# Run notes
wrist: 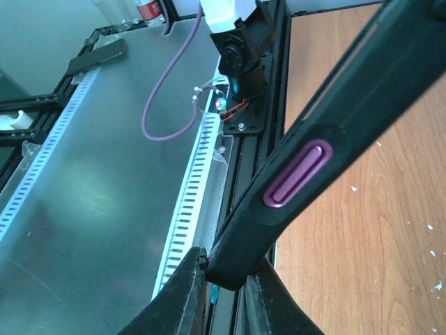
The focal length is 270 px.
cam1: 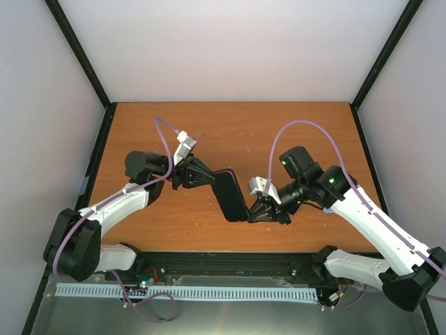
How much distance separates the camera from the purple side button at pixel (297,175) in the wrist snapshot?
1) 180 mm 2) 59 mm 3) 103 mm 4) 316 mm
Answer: 2) 59 mm
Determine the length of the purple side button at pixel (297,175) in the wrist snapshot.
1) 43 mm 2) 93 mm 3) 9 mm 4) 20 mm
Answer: 4) 20 mm
